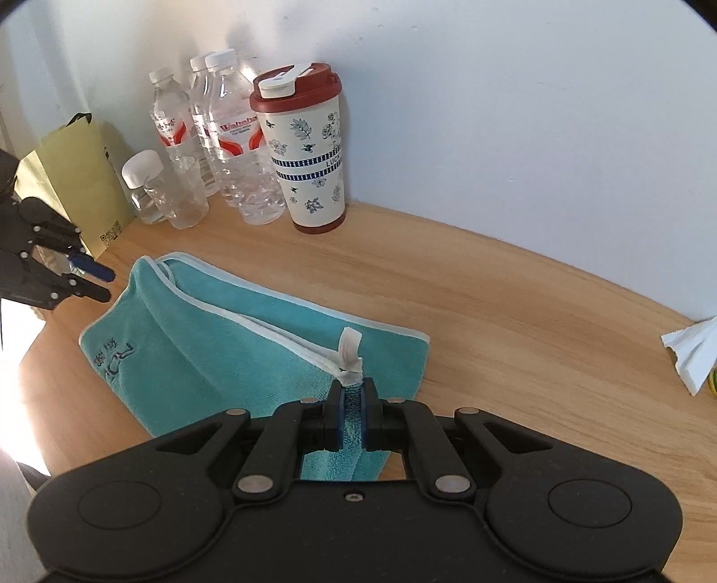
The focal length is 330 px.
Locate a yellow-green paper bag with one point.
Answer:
(76, 180)

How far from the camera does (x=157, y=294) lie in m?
0.322

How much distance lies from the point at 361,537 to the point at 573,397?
0.264 metres

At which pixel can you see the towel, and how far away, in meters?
(233, 341), 0.279 meters

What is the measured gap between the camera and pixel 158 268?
0.346 m

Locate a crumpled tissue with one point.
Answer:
(690, 354)

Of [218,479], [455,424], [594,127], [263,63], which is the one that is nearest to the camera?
[218,479]

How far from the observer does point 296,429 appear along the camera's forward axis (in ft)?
0.267

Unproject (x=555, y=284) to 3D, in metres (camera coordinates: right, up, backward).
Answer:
(0.201, 0.030, -0.302)

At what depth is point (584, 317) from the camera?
276mm

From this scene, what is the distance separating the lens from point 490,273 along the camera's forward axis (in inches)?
12.51

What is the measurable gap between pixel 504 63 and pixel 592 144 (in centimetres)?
10.3

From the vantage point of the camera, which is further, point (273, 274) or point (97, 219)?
point (97, 219)

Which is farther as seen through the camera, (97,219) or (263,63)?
(97,219)

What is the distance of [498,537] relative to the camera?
0.137ft

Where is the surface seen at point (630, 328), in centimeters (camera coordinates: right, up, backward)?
(27.8, -1.5, -26.0)

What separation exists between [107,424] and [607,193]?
1.791 ft

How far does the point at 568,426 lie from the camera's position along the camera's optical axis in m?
0.221

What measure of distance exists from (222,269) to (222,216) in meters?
0.112

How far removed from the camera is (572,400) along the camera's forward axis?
0.232 meters
